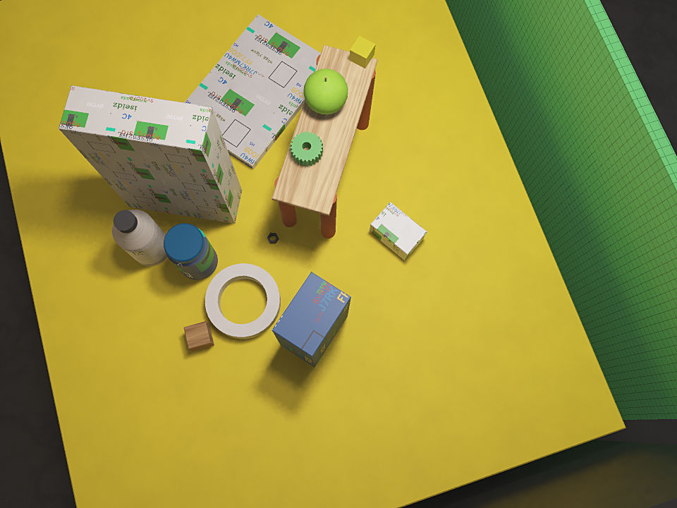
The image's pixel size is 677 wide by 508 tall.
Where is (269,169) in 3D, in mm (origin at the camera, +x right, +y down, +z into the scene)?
(-115, -140, 1069)

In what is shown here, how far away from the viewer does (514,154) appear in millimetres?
1255

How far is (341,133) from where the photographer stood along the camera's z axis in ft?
2.975

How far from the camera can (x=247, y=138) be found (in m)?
1.063

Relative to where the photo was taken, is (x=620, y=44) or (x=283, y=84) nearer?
(x=620, y=44)

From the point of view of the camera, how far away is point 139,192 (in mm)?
965

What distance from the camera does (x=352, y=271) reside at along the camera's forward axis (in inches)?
40.40

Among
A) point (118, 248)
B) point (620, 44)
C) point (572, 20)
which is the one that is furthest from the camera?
point (118, 248)

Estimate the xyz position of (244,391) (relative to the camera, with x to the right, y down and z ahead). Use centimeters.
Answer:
(-14.3, 20.8, 97.5)

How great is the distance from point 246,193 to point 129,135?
1.011 ft

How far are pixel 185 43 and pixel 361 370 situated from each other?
64.3cm

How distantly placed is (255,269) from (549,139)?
54.5 cm

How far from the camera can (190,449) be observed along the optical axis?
95.2 centimetres

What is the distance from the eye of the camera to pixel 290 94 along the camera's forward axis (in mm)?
1085

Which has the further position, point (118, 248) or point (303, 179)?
point (118, 248)

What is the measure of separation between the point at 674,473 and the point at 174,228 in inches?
27.59

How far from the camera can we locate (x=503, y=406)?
3.202 feet
